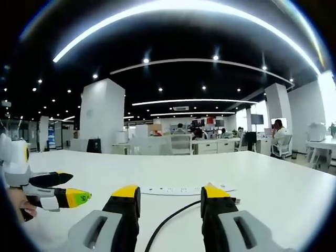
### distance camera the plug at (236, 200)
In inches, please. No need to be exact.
8 inches.

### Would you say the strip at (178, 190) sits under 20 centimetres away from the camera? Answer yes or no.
No.

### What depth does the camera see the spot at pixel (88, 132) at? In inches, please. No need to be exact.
95 inches.

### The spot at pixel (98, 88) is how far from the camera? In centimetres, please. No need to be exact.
240 centimetres.

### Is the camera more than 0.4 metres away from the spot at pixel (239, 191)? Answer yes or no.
No.

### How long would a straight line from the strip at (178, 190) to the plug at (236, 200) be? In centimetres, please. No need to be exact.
19 centimetres.

